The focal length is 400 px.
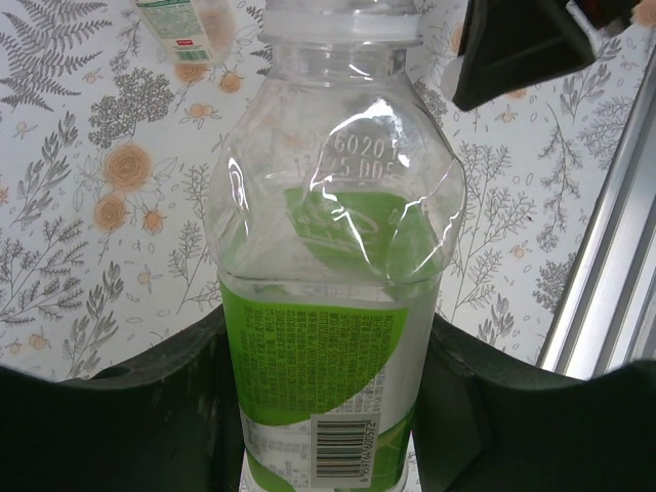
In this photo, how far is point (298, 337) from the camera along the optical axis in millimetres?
83

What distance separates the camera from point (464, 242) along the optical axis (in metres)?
0.333

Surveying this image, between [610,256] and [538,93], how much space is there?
15.2 centimetres

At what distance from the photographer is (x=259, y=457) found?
10.7 cm

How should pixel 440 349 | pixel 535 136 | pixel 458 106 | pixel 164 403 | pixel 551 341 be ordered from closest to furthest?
pixel 164 403, pixel 440 349, pixel 458 106, pixel 551 341, pixel 535 136

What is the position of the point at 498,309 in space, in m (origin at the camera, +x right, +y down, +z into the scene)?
(0.142, 0.051, 0.326)

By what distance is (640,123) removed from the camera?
345 millimetres

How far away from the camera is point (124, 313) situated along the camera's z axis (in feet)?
1.082

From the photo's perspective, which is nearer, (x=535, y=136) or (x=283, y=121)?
(x=283, y=121)

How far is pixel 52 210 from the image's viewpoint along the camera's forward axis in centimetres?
34.2

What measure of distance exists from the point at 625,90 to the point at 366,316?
401mm

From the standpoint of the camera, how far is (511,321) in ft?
1.064

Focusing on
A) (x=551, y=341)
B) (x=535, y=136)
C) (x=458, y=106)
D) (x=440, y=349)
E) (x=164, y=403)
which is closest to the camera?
(x=164, y=403)

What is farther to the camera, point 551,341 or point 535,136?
point 535,136

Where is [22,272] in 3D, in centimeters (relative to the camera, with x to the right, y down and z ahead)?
(-25.5, 2.1, 33.5)

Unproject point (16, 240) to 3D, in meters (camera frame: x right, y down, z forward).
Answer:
(-0.262, -0.006, 0.339)

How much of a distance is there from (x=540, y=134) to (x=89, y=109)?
1.303 ft

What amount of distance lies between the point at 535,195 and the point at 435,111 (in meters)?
0.111

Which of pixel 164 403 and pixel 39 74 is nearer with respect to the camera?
pixel 164 403

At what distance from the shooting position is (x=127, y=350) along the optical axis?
0.326 metres

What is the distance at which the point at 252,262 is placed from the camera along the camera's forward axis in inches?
3.15

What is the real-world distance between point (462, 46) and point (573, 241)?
0.186 metres

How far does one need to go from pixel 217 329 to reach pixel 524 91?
359 millimetres
